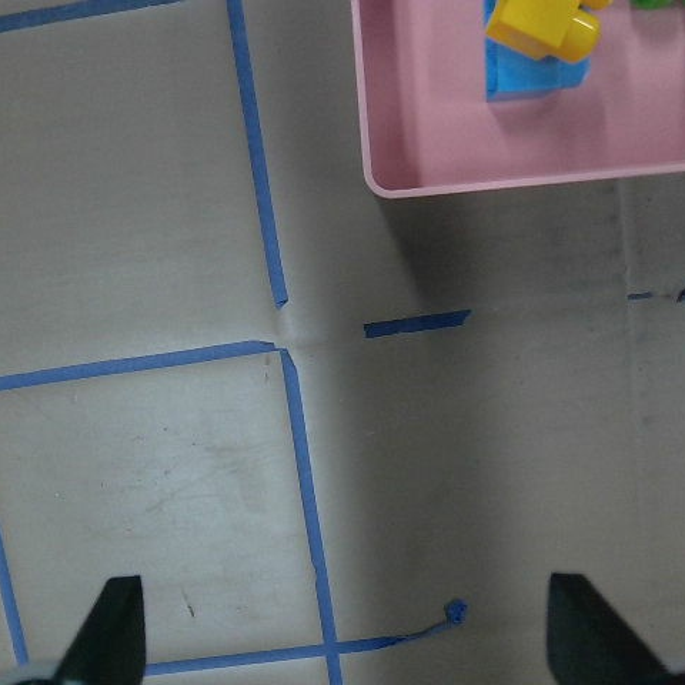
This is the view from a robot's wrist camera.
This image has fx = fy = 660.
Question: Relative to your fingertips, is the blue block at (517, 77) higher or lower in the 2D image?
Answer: Higher.

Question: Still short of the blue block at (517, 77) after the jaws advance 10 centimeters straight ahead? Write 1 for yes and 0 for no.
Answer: 1

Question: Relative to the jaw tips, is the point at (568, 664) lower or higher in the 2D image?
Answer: Lower.

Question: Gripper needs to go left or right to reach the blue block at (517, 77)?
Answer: Right.

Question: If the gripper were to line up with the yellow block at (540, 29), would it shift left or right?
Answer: Right.

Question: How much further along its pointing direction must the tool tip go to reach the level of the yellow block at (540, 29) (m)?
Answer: Approx. 0.230 meters.

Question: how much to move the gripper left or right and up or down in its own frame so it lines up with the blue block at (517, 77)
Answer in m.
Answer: 0.122 meters to the right / 0.195 meters up.

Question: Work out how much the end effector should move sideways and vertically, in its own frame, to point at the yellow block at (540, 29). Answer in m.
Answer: 0.123 meters to the right / 0.211 meters up.

